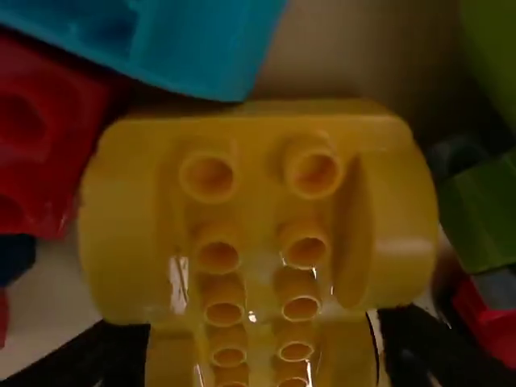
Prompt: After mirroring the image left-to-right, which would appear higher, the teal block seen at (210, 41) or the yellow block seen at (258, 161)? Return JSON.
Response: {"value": "the teal block"}

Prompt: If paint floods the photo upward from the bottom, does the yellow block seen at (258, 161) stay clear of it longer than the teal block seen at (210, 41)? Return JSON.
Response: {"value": "no"}

